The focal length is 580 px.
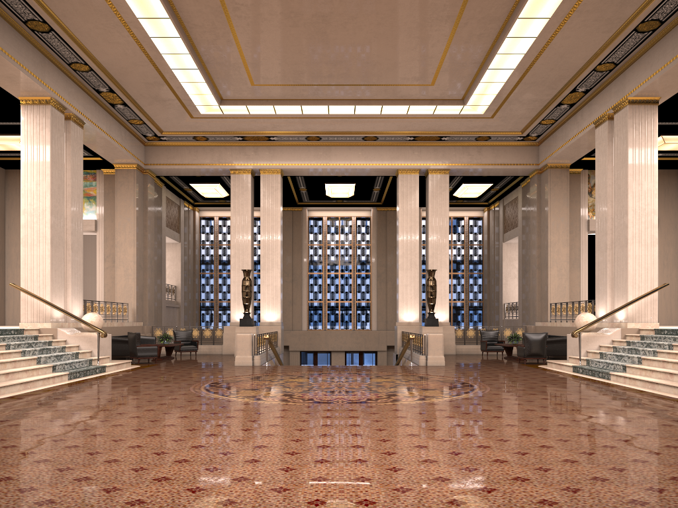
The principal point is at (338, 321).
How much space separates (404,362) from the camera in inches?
699

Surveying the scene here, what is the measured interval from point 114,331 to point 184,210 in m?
9.49

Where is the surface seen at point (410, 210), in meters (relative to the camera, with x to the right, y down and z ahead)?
(2.45, -3.82, 20.07)

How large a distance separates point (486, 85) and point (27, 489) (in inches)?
581

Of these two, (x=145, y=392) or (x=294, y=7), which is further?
(x=294, y=7)

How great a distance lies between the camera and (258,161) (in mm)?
19901

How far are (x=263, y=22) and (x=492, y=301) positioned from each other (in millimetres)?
17179

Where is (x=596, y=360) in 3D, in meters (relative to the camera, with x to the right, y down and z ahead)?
(5.46, 0.85, 12.36)

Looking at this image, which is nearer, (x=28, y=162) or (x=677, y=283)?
(x=28, y=162)

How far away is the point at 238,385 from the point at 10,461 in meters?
5.62

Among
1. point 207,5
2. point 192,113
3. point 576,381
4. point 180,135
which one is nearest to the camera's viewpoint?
point 576,381

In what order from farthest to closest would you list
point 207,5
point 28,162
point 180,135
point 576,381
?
point 180,135 > point 28,162 > point 207,5 > point 576,381

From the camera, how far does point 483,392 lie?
9324 mm

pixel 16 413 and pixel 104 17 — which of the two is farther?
pixel 104 17

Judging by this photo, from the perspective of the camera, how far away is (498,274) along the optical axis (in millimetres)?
25361

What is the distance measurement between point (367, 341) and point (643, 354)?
51.1 feet

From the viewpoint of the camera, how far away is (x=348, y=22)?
1232 centimetres

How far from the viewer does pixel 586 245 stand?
66.0 feet

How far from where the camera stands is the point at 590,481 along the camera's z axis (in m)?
4.12

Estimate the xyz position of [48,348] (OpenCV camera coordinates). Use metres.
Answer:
(-6.05, 0.57, 12.15)

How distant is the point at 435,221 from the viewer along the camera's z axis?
65.8ft

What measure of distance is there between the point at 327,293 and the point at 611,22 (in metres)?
17.3

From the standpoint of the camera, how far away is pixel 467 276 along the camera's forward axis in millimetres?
27409
